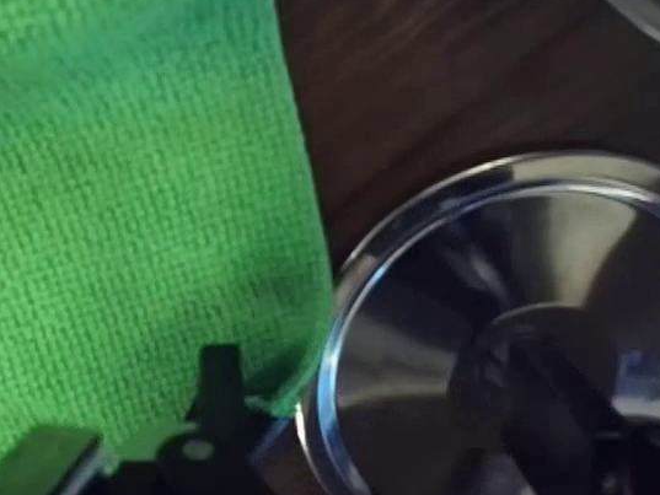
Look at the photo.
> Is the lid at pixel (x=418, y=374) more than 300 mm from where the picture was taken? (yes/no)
no
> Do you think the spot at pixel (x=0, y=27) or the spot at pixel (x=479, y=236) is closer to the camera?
spot at pixel (x=0, y=27)
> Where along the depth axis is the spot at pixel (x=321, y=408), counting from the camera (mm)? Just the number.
184
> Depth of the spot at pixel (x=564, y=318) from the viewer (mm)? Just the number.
184
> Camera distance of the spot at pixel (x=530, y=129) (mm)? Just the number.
176
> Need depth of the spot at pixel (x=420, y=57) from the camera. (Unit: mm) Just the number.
167
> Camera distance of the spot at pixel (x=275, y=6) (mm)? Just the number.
159
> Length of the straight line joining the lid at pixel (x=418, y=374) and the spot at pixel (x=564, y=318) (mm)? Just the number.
31
